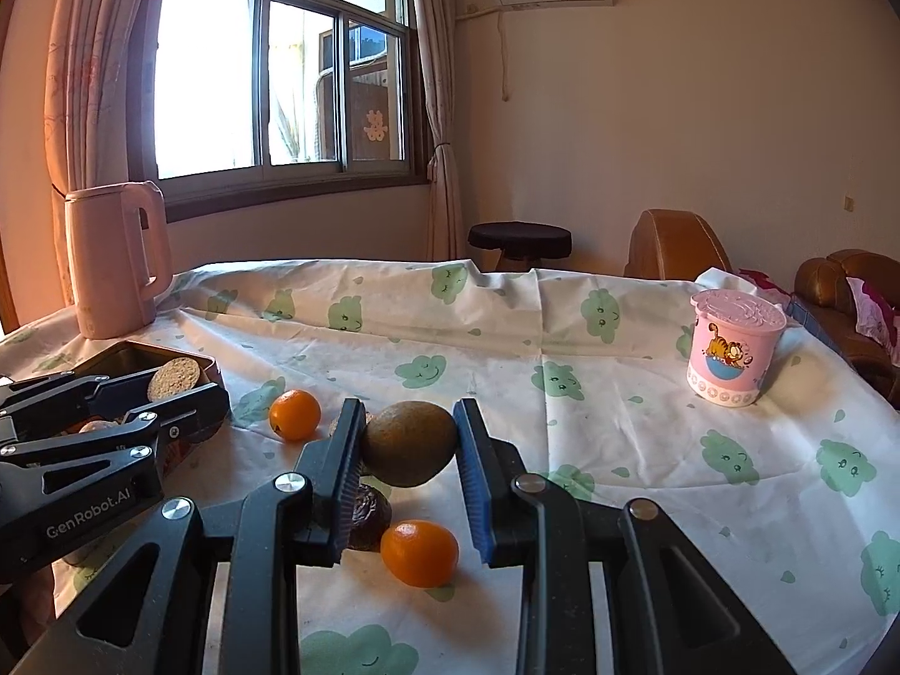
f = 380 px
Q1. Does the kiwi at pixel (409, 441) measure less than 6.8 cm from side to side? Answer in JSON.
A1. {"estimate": true}

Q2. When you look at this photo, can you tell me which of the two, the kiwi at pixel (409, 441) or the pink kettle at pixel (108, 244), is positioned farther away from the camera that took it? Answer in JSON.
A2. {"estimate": "pink kettle"}

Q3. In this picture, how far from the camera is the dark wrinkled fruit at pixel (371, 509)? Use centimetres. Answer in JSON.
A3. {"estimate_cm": 17.5}

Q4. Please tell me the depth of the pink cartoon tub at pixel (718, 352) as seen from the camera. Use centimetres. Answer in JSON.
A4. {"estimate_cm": 24.7}

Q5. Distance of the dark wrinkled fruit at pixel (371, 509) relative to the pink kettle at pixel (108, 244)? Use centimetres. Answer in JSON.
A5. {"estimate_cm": 49.5}

